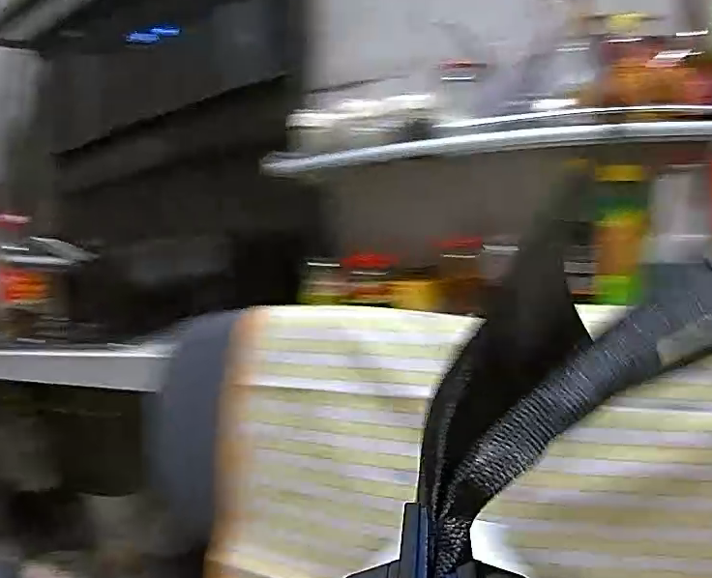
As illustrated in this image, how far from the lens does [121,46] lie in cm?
134.6

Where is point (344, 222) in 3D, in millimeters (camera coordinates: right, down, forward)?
(-22, -126, 1131)

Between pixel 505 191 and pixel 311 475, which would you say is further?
pixel 505 191

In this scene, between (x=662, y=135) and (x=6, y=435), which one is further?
(x=6, y=435)

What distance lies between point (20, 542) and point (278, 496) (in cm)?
130.1

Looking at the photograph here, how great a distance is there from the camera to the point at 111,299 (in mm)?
1123

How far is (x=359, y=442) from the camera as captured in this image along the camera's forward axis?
56.4 cm

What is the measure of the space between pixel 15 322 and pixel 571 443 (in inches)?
59.13

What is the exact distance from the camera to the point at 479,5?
0.973 m

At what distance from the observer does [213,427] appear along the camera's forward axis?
2.184 feet

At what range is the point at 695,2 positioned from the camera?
74.5cm

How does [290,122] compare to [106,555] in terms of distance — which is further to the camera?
[106,555]

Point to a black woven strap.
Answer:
[561, 394]

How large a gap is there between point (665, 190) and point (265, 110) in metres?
0.768

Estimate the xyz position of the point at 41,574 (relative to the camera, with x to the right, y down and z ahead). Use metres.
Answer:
(-0.858, 0.703, 1.283)

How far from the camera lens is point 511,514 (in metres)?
0.466

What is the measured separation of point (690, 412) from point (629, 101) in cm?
53.1

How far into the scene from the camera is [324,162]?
1.001 m
